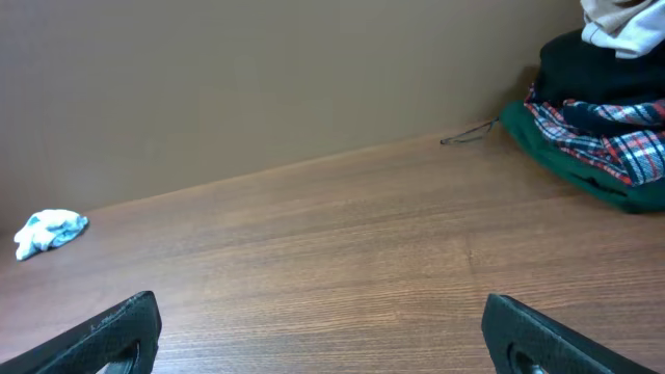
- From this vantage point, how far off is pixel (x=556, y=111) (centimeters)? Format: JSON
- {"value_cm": 41.4}
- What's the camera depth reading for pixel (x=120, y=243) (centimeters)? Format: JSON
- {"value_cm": 57.8}
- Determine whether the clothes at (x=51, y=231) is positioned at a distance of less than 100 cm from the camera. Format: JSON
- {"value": true}
